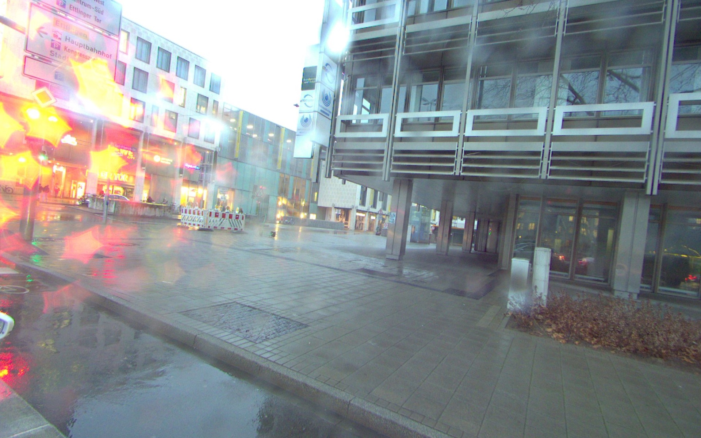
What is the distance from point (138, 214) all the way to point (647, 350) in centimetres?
2693

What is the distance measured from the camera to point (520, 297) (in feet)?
24.3

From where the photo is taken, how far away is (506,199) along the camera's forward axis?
1512 cm

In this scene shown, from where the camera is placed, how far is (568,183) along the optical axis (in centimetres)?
1111

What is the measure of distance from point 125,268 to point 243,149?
57.9 metres

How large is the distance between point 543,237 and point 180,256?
12962 millimetres

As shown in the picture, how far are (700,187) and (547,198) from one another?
4.81 m

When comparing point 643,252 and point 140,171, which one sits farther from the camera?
point 140,171

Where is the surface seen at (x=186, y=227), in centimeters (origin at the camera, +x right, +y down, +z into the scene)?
(-916, -6, 1987)

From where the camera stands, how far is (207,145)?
171ft

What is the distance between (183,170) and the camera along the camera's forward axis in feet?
161

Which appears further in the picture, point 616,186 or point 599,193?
point 599,193

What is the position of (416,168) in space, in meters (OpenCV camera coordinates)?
(2.40, -2.18, 13.46)

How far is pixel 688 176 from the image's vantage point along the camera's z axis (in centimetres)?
979

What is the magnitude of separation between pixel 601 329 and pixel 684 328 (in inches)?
42.5

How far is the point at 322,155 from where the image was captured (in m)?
16.3

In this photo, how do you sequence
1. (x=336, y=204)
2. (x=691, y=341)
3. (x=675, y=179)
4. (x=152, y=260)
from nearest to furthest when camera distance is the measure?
1. (x=691, y=341)
2. (x=152, y=260)
3. (x=675, y=179)
4. (x=336, y=204)

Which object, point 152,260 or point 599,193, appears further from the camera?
point 599,193

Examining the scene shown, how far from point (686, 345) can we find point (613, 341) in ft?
2.92

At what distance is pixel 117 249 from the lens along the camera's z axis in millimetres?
9509

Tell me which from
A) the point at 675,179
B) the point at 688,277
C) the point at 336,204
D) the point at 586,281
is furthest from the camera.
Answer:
the point at 336,204

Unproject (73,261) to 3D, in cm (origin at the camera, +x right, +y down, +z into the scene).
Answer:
(-578, 66, 749)

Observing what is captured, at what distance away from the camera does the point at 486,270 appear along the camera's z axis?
539 inches
